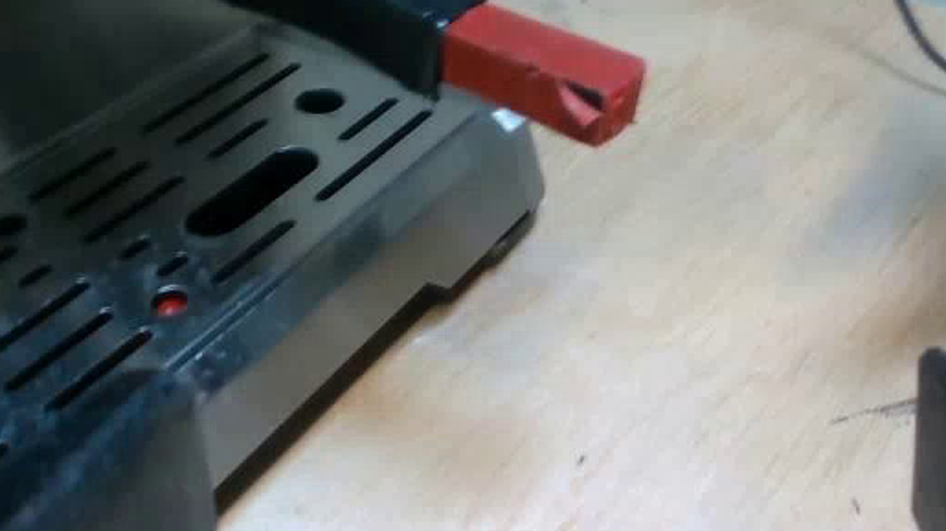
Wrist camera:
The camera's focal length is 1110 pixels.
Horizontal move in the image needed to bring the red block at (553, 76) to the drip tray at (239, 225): left.
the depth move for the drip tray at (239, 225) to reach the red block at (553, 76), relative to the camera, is closer
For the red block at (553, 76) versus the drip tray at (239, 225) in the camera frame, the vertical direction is up.
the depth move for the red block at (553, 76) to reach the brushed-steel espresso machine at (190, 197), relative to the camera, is farther
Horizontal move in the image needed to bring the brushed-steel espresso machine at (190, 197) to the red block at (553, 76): right.
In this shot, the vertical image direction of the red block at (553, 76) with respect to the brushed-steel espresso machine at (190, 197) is up.
